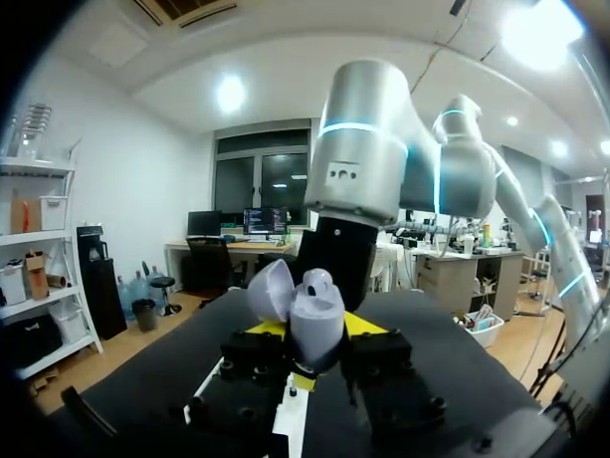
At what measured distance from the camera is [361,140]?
162mm

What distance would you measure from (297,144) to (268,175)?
2.135 feet

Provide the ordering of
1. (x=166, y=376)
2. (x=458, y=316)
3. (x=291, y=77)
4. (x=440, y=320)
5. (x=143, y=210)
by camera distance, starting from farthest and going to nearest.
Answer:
(x=143, y=210) > (x=291, y=77) > (x=458, y=316) > (x=440, y=320) > (x=166, y=376)

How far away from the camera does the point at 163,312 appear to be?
182.5cm

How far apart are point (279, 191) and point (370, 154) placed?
3.035m

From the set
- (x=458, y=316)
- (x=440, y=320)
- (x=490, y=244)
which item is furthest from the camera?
(x=490, y=244)

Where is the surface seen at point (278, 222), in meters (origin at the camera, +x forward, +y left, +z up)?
(2.602, 0.335, 0.081)

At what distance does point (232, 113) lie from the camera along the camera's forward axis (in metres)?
2.478

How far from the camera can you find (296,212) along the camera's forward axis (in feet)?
10.128

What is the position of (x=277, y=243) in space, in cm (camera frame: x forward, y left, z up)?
(240.4, 32.2, -16.6)

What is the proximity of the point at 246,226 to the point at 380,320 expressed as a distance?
94.04 inches

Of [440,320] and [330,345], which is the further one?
[440,320]

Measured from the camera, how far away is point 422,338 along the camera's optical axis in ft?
1.137

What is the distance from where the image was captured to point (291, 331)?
0.089 meters

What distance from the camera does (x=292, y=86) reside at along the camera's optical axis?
199.5 centimetres

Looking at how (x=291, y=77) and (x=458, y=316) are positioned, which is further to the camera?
(x=291, y=77)

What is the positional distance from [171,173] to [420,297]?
307.3cm

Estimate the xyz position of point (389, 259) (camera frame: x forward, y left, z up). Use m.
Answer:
(1.125, -0.484, -0.173)

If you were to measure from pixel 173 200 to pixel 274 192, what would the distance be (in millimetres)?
1521

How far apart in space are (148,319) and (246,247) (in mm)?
1291

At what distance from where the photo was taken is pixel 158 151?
2131mm

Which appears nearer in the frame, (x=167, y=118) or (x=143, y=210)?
(x=143, y=210)

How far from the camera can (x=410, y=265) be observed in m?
2.257
